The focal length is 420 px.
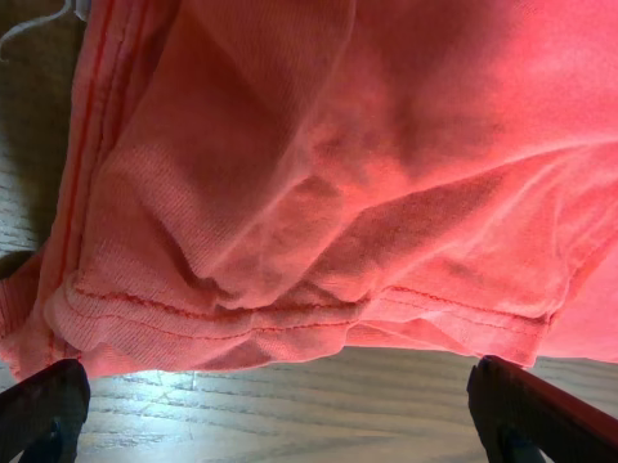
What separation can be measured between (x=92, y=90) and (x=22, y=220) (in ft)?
0.143

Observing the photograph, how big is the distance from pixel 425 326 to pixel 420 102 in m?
0.087

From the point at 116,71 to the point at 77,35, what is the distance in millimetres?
14

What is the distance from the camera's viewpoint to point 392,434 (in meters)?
0.204

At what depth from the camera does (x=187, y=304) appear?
0.108 meters

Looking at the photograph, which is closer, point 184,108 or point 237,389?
point 184,108

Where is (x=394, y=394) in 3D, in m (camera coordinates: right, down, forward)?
(0.039, 0.074, 0.193)

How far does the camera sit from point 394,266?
0.445ft

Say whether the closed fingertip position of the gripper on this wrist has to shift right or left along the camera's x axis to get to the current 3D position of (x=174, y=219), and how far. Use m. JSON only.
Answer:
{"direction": "left", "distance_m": 0.025}

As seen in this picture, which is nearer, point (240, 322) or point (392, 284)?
point (240, 322)

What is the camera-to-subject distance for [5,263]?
0.374 feet

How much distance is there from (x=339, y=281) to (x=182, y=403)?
8.0 cm

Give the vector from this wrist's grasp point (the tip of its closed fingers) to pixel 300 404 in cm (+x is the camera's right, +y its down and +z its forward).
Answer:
(0.4, 3.9, 8.1)

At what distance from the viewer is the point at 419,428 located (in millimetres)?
210

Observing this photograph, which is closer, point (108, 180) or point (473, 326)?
point (108, 180)

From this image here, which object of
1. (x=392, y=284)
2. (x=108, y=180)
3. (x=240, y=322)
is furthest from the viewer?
(x=392, y=284)

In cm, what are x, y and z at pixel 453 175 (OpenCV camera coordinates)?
(4.4, -1.7, 13.1)

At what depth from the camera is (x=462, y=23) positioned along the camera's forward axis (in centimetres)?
11.7

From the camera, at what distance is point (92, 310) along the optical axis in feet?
0.328

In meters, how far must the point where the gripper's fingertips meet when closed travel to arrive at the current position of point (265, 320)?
0.030

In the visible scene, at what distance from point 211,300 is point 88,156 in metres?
0.049

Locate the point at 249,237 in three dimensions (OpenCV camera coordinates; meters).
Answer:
(-0.016, 0.002, 0.112)

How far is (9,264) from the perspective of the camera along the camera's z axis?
0.376ft

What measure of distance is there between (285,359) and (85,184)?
0.078m

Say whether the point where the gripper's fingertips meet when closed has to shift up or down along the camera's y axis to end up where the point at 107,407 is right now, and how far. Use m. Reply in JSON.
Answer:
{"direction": "down", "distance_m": 0.029}

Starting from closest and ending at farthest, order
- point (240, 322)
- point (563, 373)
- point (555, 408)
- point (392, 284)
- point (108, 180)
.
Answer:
point (555, 408)
point (108, 180)
point (240, 322)
point (392, 284)
point (563, 373)

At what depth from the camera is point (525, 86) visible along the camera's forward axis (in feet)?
0.425
